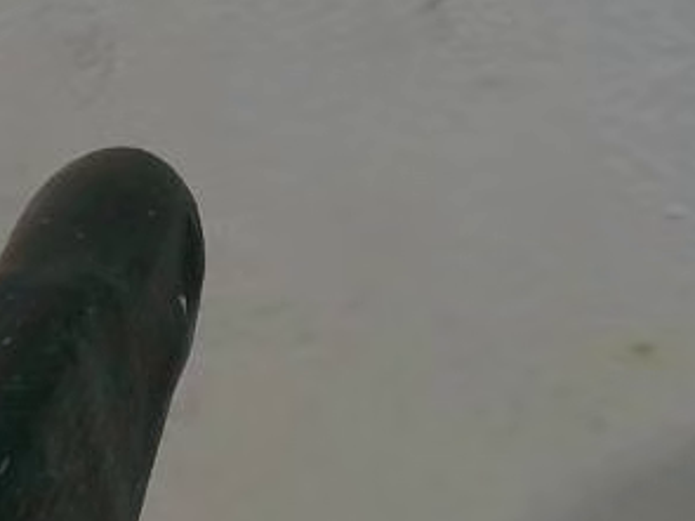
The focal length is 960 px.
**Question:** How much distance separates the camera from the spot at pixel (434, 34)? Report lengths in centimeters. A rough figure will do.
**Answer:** 29 cm.

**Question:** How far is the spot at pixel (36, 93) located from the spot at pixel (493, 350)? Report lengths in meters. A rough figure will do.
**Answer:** 0.20 m.

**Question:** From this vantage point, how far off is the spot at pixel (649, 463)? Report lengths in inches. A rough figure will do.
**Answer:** 14 in.

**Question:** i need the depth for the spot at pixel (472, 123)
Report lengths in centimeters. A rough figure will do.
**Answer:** 31 cm.

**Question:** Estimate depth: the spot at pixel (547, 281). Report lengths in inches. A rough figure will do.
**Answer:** 13 in.

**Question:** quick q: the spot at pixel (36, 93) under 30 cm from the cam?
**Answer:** No.

